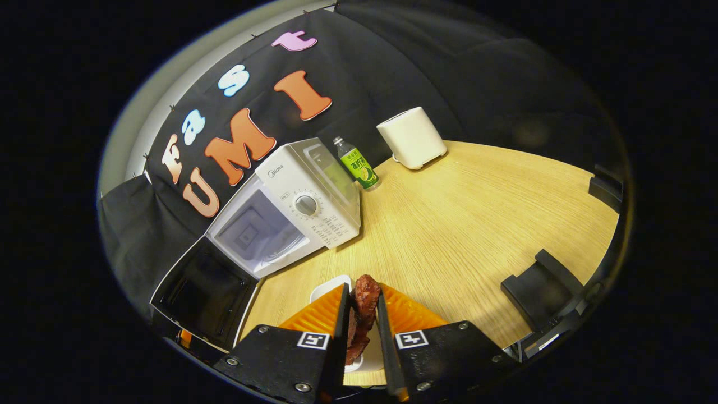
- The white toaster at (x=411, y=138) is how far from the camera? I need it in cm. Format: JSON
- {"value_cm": 38.2}
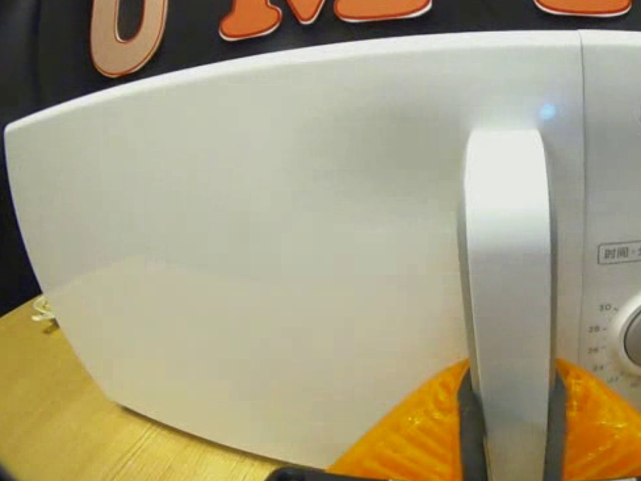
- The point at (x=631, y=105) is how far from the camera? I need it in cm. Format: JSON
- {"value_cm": 8.6}
